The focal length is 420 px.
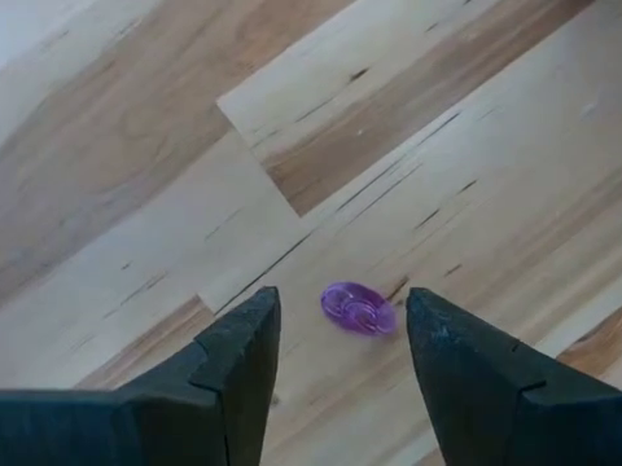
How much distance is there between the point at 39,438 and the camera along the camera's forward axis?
35mm

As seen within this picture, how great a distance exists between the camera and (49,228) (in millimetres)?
125

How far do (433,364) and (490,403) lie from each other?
0.021 m

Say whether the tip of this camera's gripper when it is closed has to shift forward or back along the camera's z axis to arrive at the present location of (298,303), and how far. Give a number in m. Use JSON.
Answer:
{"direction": "forward", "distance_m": 0.022}

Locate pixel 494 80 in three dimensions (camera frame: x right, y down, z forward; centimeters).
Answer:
(5.8, -4.8, 13.2)

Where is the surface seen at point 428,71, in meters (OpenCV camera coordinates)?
(0.036, -0.050, 0.130)

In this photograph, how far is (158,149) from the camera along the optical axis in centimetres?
12.6

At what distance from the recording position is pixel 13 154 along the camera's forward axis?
0.404ft

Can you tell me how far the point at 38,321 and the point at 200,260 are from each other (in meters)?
0.052

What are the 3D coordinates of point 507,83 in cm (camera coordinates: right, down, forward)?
(6.2, -4.7, 13.2)

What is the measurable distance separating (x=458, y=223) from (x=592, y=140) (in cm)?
5.2

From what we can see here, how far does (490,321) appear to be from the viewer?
0.447 ft

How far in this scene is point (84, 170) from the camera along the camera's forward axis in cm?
12.5

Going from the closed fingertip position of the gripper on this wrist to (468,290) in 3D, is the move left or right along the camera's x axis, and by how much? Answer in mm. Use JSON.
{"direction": "right", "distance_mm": 41}

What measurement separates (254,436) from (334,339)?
5.8 cm

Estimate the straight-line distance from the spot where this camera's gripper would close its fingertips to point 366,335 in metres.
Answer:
0.028

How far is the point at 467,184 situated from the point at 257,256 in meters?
0.070

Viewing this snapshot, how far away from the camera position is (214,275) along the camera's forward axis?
5.08 inches

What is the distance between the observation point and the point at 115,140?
12.5 centimetres

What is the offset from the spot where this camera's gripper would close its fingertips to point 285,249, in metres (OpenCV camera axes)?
(-0.018, -0.015, 0.021)

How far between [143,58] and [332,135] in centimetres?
6.1

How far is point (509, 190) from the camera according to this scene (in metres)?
0.134
